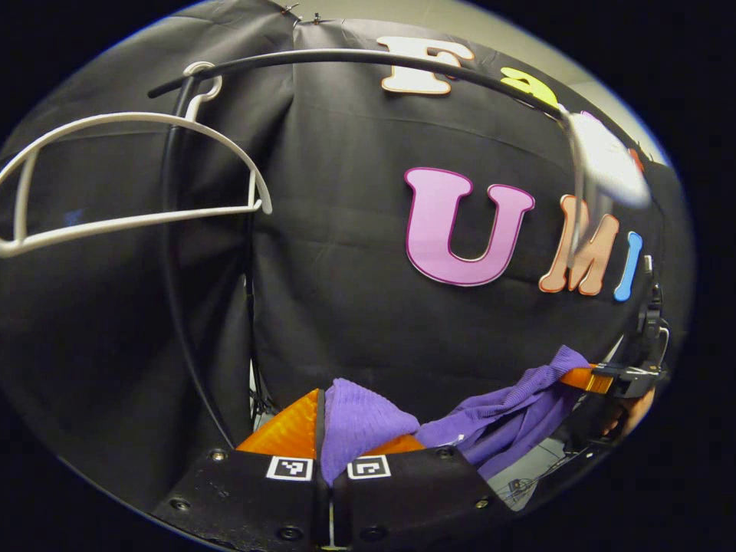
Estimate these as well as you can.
Quick one: depth of the spot at [318, 322]? (Unit: meters) A rough figure will do. Digits only.
0.56

Not the pixel distance, the real one: how far is the spot at [221, 297] from the spot at [241, 287]? (Unit: meters) A rough figure will do. Digits only.
0.07

So how far away from us is the spot at [221, 297] in this picture? (Unit: meters) A rough figure will do. Digits only.
0.43

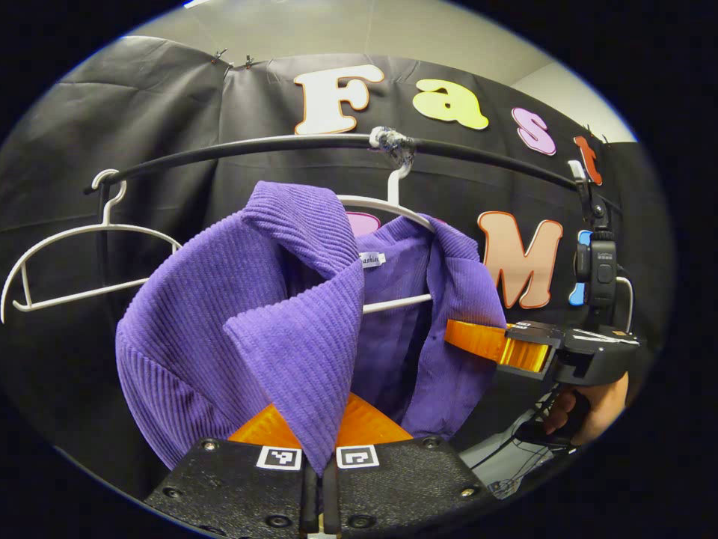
Quick one: depth of the spot at [374, 138]? (Unit: meters) A rough figure will do. Digits only.
0.19

Not the pixel distance, the real one: how far is the spot at [374, 138] from the spot at [134, 246]? (Unit: meters) A rough figure will do. Digits only.
0.49

So how far away from us is the spot at [134, 246] in this picture? (Unit: meters) A rough figure will do. Digits only.
0.32

